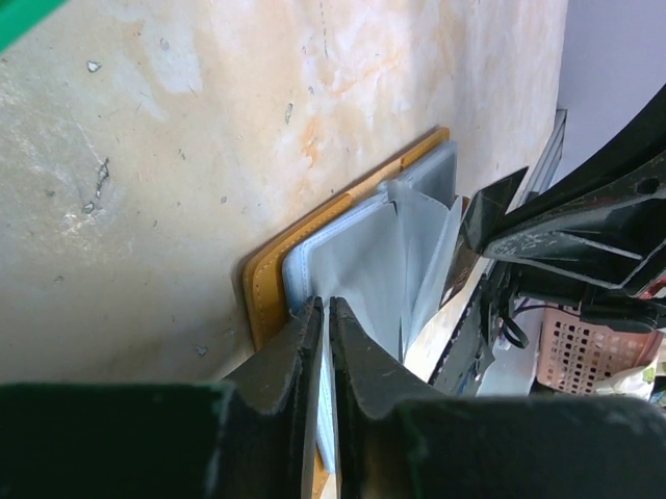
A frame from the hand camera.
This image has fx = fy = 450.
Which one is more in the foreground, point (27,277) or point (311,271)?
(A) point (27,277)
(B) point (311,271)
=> A
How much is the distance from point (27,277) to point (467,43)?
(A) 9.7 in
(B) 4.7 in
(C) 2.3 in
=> A
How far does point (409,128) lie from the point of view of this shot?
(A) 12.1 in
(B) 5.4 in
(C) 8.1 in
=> C
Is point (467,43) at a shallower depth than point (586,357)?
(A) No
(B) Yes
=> B
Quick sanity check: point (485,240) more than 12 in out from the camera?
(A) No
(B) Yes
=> A
